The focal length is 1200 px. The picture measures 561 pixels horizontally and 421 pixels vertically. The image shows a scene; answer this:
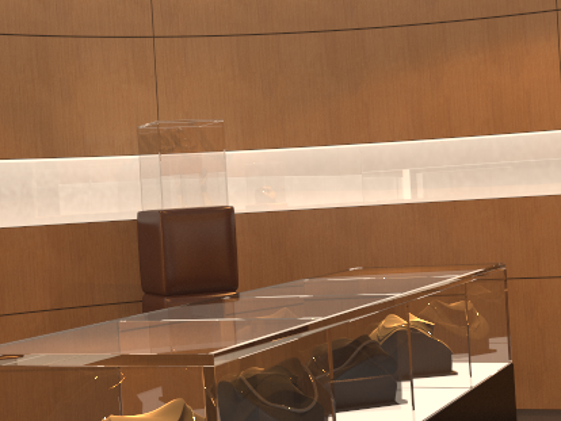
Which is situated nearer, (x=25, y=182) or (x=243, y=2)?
(x=25, y=182)

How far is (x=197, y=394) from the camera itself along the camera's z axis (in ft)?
7.39

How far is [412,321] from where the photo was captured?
3404 mm

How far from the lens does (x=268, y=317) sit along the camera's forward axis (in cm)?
289

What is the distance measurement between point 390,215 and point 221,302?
4485 mm

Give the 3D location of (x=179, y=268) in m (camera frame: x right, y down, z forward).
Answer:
(-0.57, 0.33, 6.73)

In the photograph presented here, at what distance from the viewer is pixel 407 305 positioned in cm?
337

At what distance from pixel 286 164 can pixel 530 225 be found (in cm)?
159

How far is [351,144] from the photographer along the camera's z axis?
7.82m

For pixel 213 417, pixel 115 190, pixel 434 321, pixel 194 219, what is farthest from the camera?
pixel 115 190

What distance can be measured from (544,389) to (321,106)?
228cm

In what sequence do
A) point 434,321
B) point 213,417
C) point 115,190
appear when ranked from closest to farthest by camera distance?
point 213,417, point 434,321, point 115,190

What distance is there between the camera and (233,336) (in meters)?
2.51

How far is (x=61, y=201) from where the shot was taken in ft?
23.9

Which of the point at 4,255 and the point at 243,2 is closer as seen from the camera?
the point at 4,255

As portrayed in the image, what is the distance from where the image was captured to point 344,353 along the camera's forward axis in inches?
114

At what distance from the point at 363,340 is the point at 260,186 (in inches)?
189

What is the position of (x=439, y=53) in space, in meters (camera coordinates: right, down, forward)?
(1.02, -1.01, 7.75)

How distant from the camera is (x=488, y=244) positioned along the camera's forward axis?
771cm

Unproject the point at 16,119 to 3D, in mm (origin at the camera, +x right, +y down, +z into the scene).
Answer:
(-1575, -543, 7132)

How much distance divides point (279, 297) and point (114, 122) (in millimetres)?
4183

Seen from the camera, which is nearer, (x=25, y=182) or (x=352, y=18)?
(x=25, y=182)

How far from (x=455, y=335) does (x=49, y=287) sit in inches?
154
